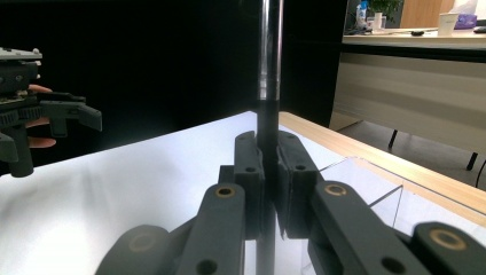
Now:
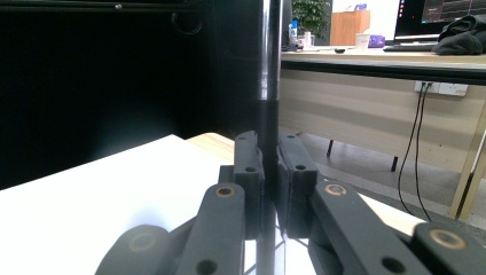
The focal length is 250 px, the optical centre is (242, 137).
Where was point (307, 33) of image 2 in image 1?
[378, 15]
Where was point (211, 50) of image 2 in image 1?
hidden
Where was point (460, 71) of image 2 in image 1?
out of view
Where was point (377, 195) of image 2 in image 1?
hidden
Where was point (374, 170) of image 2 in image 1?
[443, 166]
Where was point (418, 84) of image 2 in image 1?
out of view
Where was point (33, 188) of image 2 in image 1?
[142, 146]
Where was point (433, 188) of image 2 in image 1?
out of view
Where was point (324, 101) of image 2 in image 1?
[392, 88]
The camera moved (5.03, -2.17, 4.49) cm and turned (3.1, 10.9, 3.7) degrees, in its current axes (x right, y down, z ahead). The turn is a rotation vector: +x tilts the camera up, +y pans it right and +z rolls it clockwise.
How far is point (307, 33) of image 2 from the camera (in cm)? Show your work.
In image 1: (378, 15)
Lens distortion: small
Corrected for the turn = (378, 15) rotated by (-3.1, -10.9, -3.7) degrees = (312, 33)
Shift in x = 312 - 307 = 5 px, too small to triangulate
Depth ≈ 181.8 cm
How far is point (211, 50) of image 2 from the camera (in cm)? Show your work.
In image 1: hidden, so can't triangulate
Depth ≈ 133.4 cm
